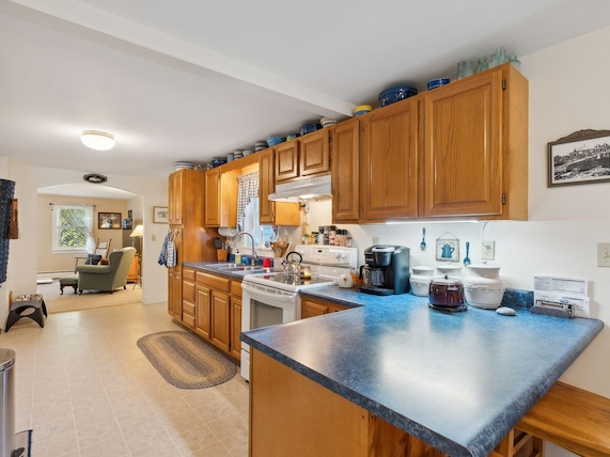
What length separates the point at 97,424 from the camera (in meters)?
2.18

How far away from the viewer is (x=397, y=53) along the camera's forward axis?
1.80 meters

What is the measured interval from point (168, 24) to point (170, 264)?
11.1 feet

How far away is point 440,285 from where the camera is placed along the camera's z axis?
1738 millimetres

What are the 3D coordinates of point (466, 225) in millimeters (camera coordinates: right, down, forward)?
(1021, -17, 2038)

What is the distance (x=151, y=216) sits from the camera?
580 centimetres

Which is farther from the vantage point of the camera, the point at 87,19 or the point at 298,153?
the point at 298,153

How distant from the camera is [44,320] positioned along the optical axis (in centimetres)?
449

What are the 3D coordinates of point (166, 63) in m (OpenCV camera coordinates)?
(-0.76, -0.90, 1.75)

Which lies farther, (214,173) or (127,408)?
(214,173)

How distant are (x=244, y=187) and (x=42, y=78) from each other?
223 centimetres

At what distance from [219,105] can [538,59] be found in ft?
6.90

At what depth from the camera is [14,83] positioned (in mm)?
2172

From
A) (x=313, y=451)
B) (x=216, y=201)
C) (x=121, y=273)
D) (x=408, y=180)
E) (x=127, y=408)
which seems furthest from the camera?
(x=121, y=273)

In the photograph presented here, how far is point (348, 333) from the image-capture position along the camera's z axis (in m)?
1.32

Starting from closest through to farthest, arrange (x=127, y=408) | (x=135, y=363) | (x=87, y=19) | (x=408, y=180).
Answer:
(x=87, y=19)
(x=408, y=180)
(x=127, y=408)
(x=135, y=363)

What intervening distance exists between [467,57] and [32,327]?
5.68 metres

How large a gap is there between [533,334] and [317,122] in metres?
2.20

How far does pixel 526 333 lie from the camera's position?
1360 millimetres

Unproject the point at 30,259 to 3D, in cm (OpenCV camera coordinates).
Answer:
(-415, 48, 481)

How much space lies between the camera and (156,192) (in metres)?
5.89

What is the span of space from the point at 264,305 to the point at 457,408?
200 cm

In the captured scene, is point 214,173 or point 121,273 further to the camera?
point 121,273
